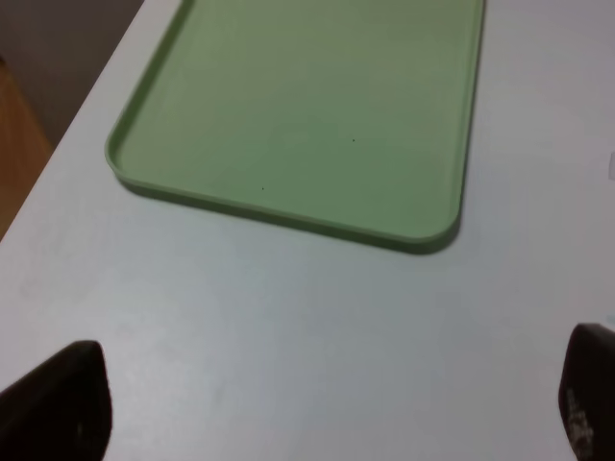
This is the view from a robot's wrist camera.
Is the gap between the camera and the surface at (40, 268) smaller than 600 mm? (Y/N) Y.
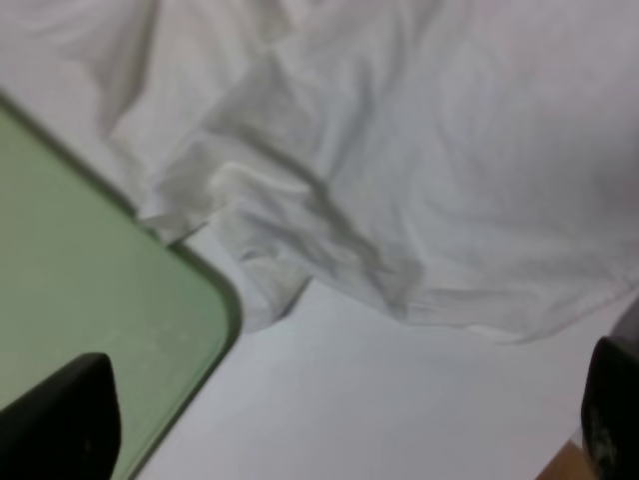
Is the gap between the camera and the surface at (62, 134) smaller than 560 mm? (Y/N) Y.
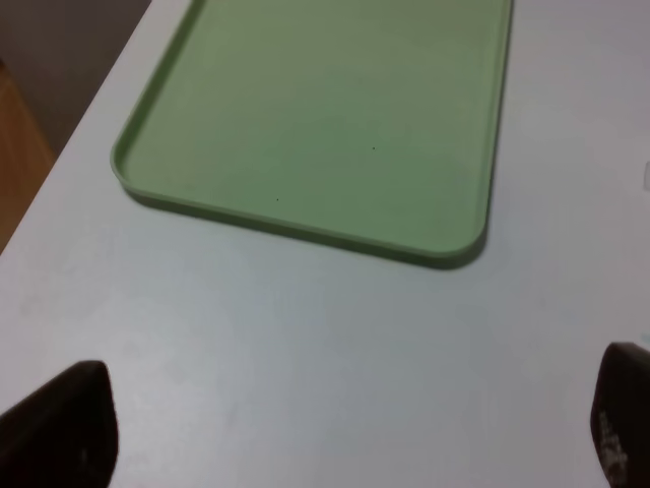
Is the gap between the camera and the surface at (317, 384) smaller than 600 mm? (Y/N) Y.
